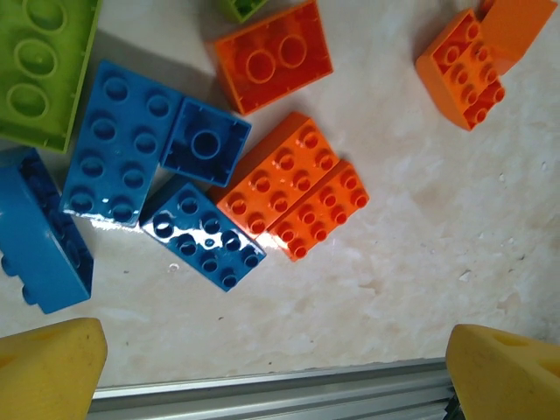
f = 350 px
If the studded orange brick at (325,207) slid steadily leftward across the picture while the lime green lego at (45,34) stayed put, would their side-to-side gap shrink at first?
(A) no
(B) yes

B

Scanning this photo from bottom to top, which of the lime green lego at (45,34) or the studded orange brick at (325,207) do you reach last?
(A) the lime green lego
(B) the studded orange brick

A

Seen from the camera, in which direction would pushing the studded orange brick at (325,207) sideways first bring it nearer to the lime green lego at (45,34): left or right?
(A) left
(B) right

A

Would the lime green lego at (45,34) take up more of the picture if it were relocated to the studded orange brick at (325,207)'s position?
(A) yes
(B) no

B

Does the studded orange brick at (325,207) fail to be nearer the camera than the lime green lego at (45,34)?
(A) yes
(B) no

A

